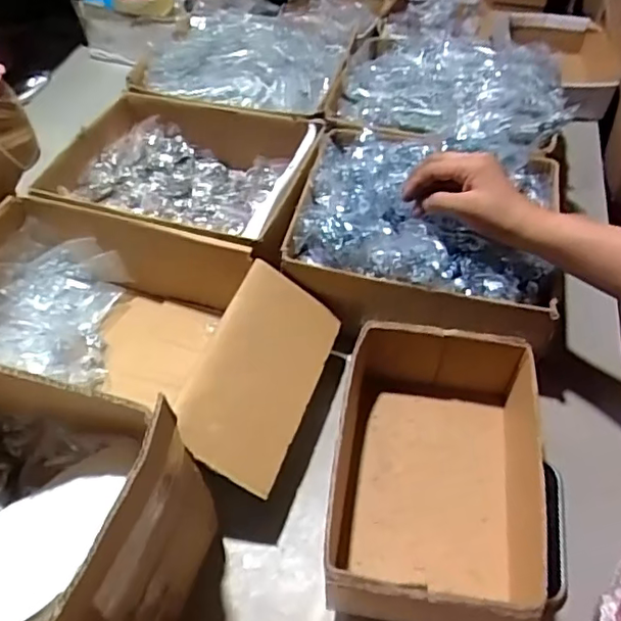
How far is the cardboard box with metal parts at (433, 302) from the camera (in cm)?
72.5
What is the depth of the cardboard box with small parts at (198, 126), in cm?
82.3
